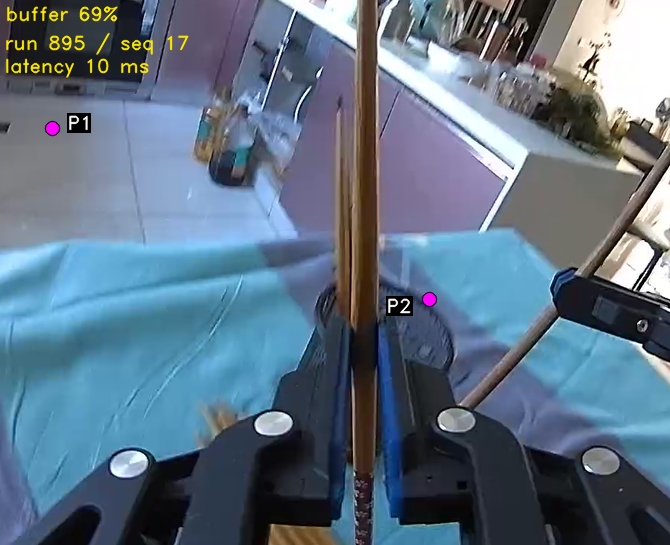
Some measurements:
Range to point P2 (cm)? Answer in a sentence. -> The range from the camera to point P2 is 45cm.
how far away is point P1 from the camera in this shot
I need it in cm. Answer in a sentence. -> Looking through the camera, point P1 is about 173cm away.
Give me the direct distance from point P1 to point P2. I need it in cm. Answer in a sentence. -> Going straight from point P1 to point P2 covers 196cm.
